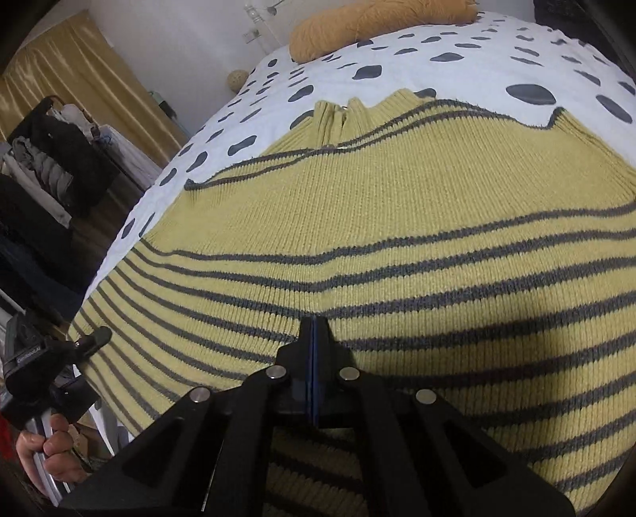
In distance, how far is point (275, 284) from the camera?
0.451ft

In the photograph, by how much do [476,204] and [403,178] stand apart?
0.05 meters

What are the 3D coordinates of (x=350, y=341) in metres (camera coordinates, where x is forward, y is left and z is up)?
(0.102, -0.015, -0.035)

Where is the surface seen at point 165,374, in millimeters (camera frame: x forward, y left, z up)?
(135, 106, -80)

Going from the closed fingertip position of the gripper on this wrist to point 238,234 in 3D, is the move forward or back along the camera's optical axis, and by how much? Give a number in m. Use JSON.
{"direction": "forward", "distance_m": 0.050}

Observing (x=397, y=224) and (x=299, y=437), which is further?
(x=397, y=224)

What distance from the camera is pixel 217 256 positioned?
0.18m

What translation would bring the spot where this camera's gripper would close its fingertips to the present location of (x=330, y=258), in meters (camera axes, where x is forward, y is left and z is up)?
(0.002, -0.007, 0.038)

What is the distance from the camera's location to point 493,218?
0.10m

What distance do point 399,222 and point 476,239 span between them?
4.2cm

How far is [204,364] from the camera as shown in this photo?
12.8 cm

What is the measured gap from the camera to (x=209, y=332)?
0.14m

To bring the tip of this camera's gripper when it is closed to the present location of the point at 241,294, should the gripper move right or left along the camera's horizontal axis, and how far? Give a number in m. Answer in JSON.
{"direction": "left", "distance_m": 0.047}

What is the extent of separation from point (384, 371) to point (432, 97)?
0.26 metres

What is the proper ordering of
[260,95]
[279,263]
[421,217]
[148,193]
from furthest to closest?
[260,95]
[148,193]
[279,263]
[421,217]

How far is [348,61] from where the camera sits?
0.45 metres

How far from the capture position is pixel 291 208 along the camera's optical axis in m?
0.17

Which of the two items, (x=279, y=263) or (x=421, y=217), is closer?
(x=421, y=217)

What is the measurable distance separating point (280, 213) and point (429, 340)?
0.413ft

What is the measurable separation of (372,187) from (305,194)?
0.155 feet

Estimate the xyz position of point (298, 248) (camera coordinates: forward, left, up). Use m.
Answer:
(0.145, 0.011, 0.007)

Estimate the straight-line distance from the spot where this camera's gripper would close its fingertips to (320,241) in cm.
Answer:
4.9

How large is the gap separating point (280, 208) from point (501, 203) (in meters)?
0.14

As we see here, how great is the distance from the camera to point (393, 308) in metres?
0.10

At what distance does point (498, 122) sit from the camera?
105 mm

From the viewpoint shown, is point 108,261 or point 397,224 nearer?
point 397,224

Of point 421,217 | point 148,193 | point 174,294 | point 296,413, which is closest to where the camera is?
point 296,413
